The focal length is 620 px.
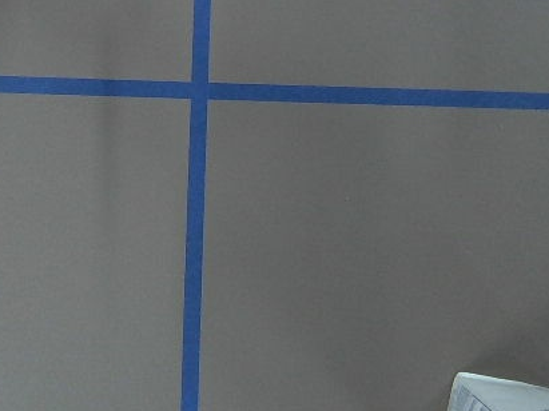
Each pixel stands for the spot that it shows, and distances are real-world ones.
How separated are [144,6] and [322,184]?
0.151m

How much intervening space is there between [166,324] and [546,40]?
28.5cm

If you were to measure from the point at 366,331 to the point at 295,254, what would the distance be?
0.204 ft

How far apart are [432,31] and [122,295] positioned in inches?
9.58

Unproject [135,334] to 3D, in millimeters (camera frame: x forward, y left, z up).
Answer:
(368, 82, -76)

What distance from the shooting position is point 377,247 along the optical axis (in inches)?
14.80

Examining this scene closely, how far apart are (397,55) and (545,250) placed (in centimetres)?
14.6

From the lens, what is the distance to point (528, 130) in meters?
0.380

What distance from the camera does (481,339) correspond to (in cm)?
38.1

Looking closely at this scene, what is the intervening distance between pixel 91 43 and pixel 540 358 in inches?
12.86

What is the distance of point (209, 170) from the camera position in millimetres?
368

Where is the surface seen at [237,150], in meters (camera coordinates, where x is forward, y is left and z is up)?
(0.369, 0.022, 0.033)

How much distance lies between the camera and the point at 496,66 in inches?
14.86

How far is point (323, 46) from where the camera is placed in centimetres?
37.0

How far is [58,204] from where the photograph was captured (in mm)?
363

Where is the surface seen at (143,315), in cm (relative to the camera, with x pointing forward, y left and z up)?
(36.8, 7.8, -6.5)

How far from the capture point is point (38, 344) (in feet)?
1.196

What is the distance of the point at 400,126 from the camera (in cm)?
37.5
